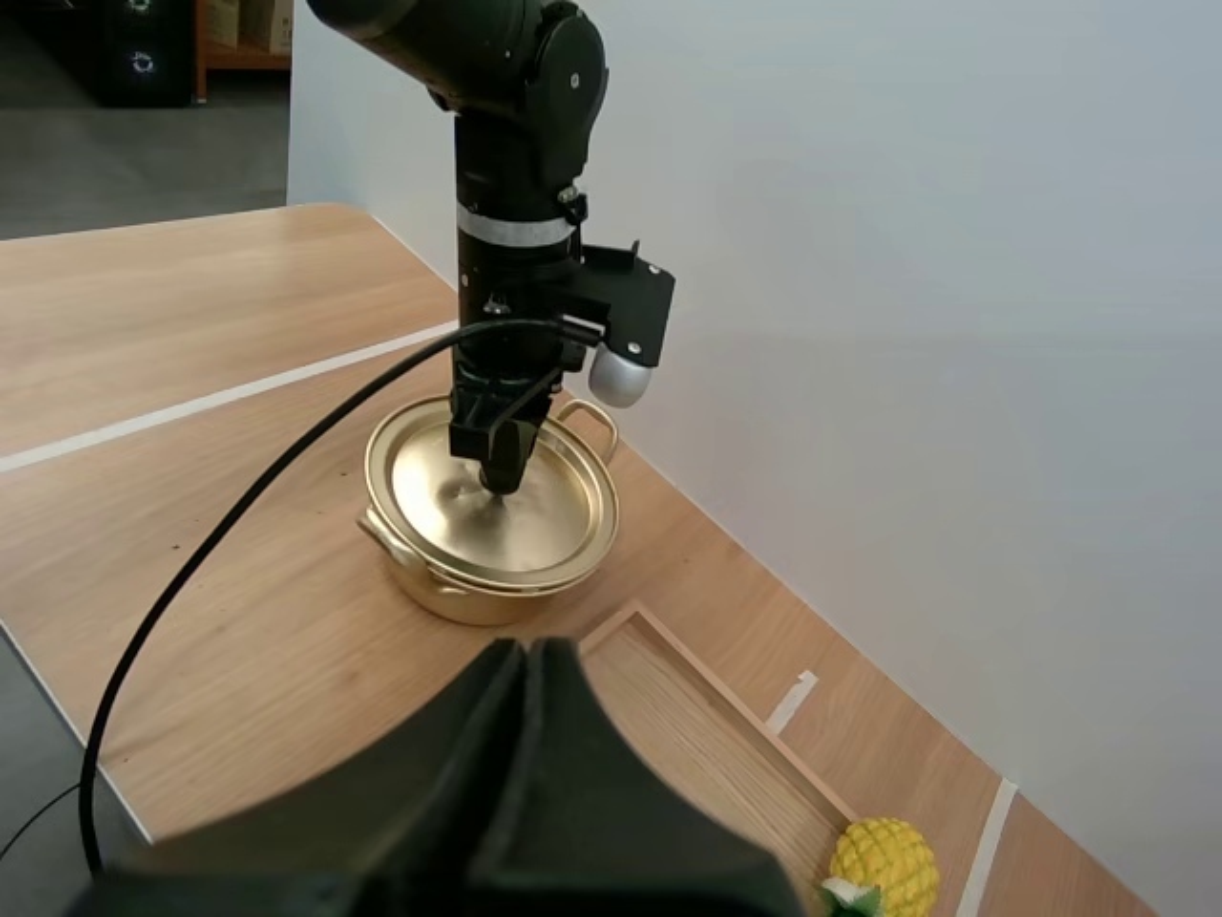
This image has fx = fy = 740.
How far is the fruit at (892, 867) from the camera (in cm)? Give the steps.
True size ≈ 5.8 cm
Opposite edges: (831, 867), (936, 867)
Apparent size = 936 - 831 = 105 px
Depth = focal length * true size / apparent size = 740 * 5.8 / 105 = 40.9 cm
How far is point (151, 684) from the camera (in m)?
0.394
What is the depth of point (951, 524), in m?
0.518
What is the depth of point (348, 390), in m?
0.602
